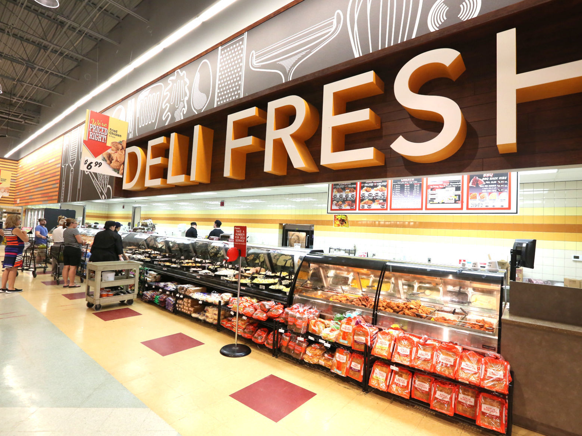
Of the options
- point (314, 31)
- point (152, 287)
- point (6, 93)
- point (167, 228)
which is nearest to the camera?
point (314, 31)

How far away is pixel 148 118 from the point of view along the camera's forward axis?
8.52m

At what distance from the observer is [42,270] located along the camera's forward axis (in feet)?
33.2

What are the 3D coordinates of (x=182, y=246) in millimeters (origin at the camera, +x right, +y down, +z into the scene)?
(-2556, 692, 6757)

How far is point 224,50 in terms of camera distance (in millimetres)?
6592

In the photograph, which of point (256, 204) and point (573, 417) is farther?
point (256, 204)

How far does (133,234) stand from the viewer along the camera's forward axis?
8760 millimetres

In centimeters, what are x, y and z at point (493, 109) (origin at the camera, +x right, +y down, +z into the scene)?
(200, -107, 270)

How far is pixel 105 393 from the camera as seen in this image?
283cm

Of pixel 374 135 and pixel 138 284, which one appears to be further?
pixel 138 284

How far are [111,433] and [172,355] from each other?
4.73ft

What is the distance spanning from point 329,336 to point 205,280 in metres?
2.73

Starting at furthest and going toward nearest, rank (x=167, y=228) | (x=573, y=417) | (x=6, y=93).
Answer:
(x=6, y=93) → (x=167, y=228) → (x=573, y=417)

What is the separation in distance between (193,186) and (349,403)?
485 centimetres

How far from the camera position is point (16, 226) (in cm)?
683

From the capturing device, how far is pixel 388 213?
5.51m

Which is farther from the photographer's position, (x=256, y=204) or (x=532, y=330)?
(x=256, y=204)

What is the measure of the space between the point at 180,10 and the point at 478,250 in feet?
29.4

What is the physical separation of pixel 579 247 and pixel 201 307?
622cm

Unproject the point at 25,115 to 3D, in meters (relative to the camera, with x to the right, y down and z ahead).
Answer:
(-16.51, -6.39, 18.05)

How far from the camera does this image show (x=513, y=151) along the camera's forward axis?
8.30ft

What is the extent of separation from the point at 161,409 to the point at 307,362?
161cm

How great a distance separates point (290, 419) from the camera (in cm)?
251
